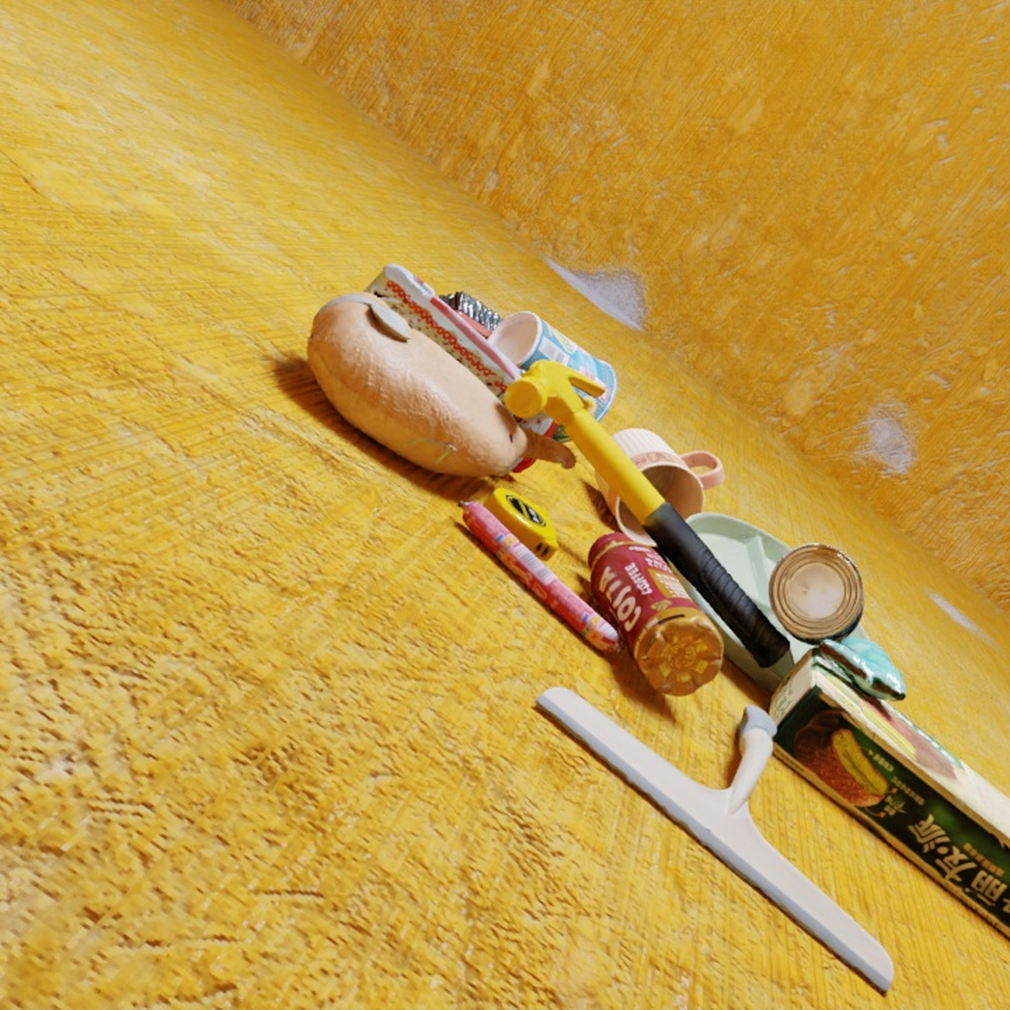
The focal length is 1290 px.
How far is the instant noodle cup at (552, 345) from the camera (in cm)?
125.1
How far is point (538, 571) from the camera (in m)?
0.859
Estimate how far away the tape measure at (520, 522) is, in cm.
91.8
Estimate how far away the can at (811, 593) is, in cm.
103.9
